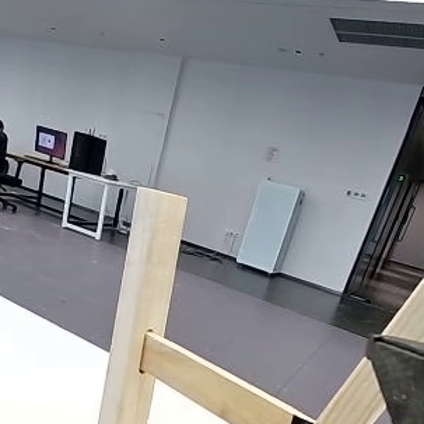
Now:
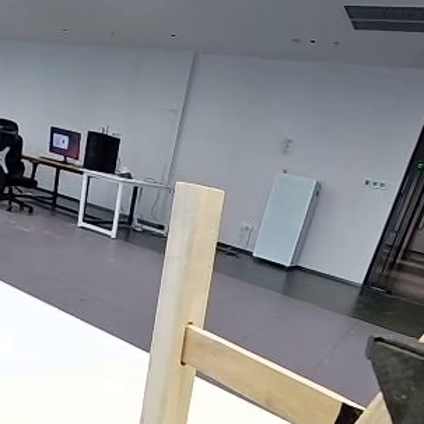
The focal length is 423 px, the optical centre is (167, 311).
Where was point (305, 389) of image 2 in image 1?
[259, 401]
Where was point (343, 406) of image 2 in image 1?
[294, 418]
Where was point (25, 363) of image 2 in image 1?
out of view
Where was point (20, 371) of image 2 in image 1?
out of view
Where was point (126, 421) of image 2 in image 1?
out of view
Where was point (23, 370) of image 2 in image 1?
out of view
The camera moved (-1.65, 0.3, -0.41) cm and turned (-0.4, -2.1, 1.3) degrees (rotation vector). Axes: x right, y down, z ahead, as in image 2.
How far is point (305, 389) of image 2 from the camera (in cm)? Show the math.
In image 1: (259, 401)
Lens distortion: small
With the camera's turn undone = (259, 401) rotated by (0.4, 2.1, -1.3) degrees = (277, 396)
Disparity in x = 277 - 305 = -28 px
Pixels from centre = 277 - 167 = 110 px
Depth = (focal length × move right - pixels from centre × move ahead) / disparity = (423 × (-1.65) - 110 × (-0.41)) / (-28) = (-697.95 - (-45.1)) / (-28) = -652.85 / (-28) = 23.3 cm
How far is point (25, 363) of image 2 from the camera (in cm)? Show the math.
In image 1: out of view, so can't triangulate
Estimated depth ≈ 48.0 cm
